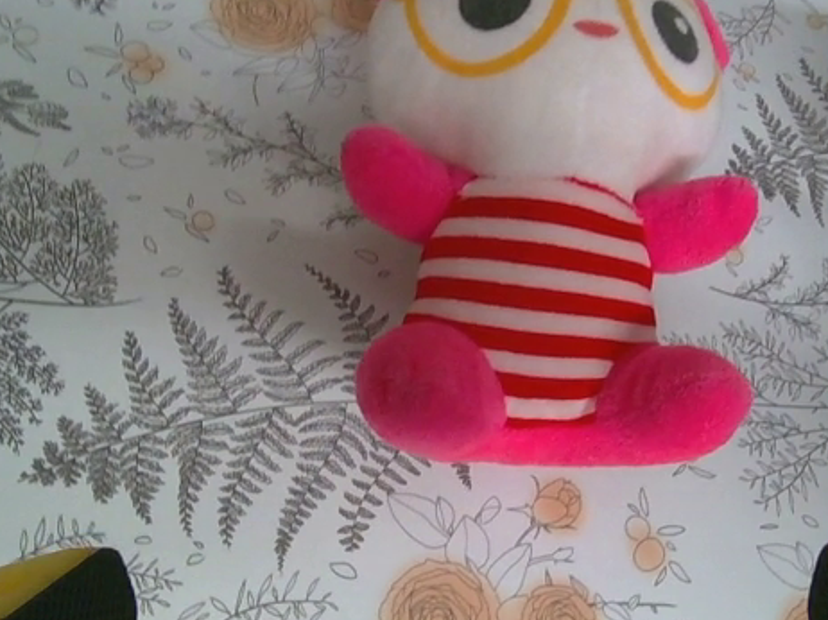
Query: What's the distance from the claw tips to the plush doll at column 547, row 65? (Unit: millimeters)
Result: 155 mm away.
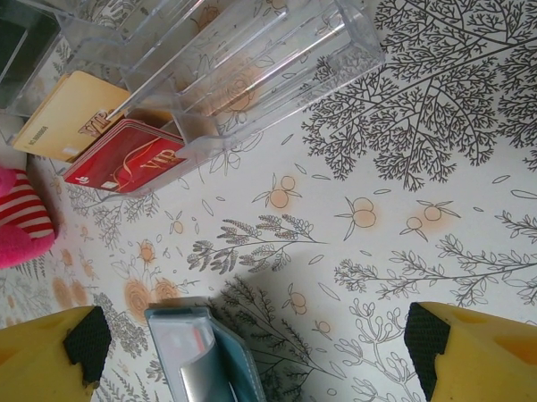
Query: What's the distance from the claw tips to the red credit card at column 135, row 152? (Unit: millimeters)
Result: 138 mm away.
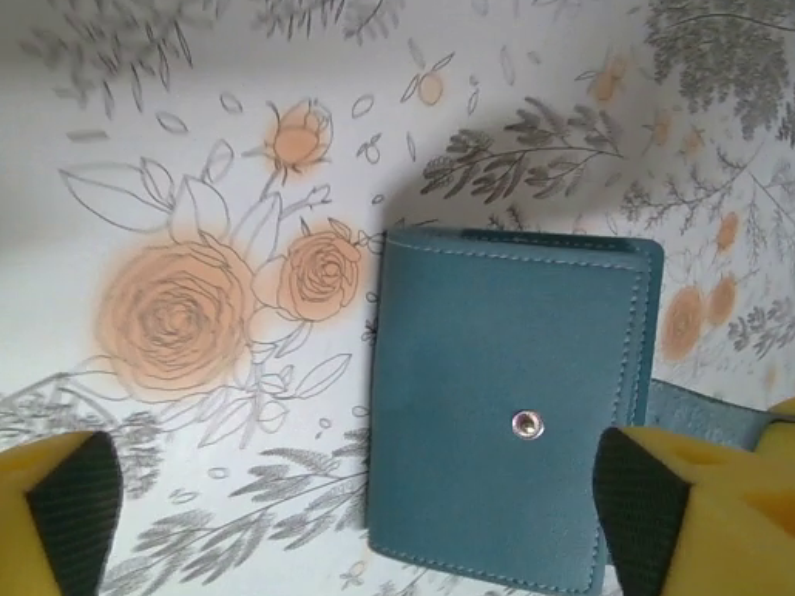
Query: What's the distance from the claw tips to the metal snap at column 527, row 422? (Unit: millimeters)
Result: 94 mm away.
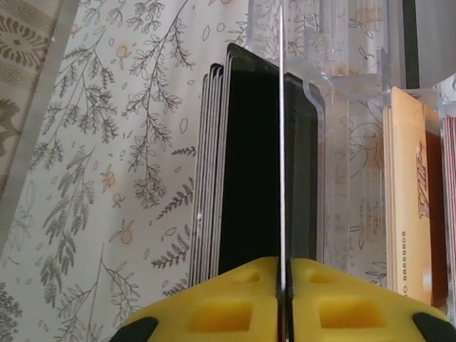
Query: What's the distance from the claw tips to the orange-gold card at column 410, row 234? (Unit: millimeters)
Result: 68 mm away.
